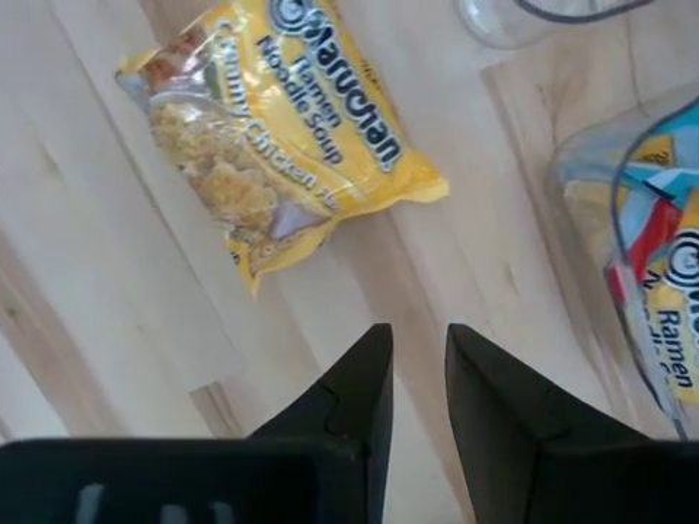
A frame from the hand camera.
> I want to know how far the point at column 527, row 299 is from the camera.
11.2 inches
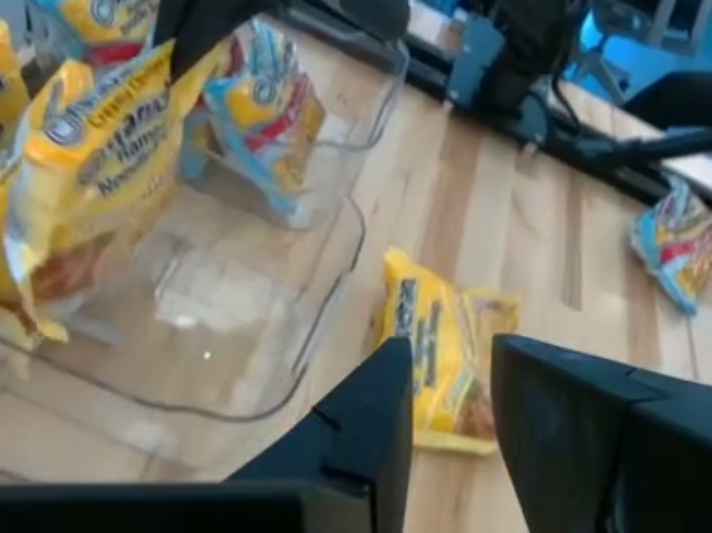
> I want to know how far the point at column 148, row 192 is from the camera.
13.7 inches
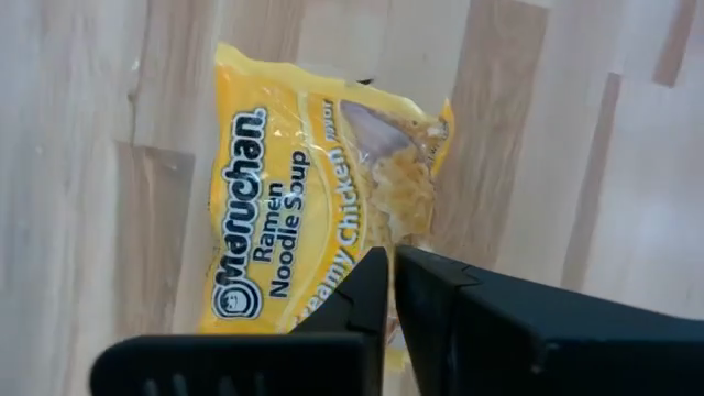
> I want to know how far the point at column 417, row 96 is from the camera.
7.7 inches
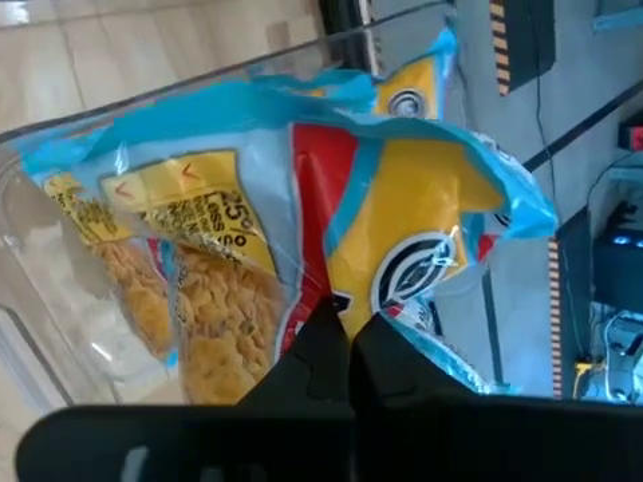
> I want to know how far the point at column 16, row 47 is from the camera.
7.7 inches
